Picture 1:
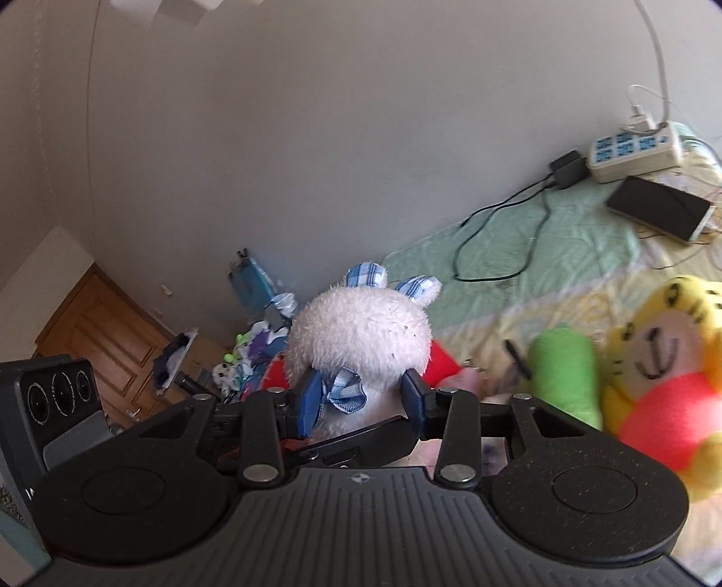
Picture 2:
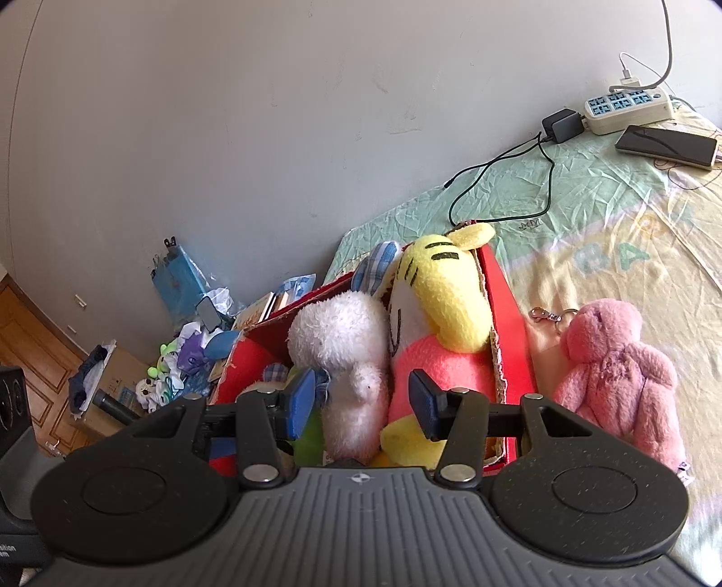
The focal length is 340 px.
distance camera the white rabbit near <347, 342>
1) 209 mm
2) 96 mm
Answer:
1
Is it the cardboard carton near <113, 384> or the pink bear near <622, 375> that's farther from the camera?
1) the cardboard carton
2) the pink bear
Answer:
1
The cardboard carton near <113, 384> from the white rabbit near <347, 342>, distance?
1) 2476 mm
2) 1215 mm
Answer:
2
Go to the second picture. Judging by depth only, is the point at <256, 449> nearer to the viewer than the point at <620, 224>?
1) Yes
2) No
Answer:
1
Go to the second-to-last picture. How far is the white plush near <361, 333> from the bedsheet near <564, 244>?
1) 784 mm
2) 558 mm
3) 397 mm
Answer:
3
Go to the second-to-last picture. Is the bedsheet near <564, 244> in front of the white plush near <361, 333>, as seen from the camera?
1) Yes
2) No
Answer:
2
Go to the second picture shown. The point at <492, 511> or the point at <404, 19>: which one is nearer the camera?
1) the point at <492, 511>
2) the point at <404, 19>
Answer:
1
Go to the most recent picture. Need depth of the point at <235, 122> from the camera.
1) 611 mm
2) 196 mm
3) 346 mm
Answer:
1
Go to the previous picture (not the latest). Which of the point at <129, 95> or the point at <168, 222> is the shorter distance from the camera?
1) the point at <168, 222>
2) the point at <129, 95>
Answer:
2
